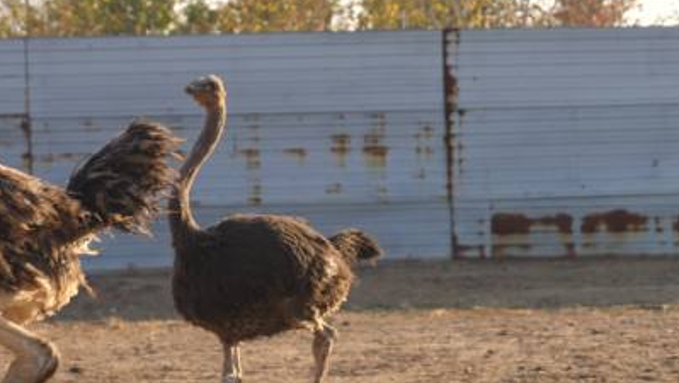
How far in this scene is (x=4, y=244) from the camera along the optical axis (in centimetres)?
604

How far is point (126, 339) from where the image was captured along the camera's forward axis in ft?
37.1

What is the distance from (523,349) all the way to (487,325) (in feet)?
4.73

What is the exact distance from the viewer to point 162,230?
1558cm

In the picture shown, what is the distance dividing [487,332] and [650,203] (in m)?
5.55

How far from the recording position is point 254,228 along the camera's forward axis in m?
7.51

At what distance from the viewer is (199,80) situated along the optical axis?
320 inches

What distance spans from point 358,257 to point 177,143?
7.14 ft

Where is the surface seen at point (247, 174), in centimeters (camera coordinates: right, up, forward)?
(-87, 16, 1586)

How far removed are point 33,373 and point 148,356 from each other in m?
4.41

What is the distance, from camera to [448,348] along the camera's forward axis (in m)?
10.2

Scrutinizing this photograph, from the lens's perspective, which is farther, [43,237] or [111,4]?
[111,4]

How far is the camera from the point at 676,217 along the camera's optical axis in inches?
630

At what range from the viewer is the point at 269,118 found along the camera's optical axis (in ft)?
52.2

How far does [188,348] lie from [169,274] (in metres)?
4.56

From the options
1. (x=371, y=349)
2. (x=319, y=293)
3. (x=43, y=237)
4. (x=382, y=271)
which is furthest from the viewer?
(x=382, y=271)

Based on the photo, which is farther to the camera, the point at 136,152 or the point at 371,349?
the point at 371,349

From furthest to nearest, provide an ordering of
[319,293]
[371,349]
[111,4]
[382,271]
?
[111,4]
[382,271]
[371,349]
[319,293]

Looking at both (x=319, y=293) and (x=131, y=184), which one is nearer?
(x=131, y=184)

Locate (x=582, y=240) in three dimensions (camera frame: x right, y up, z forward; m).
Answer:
(2.32, -0.47, 15.93)

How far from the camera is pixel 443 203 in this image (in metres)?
16.0

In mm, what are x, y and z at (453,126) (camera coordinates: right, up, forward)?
(1092, 619, 16007)

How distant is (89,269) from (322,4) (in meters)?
20.1
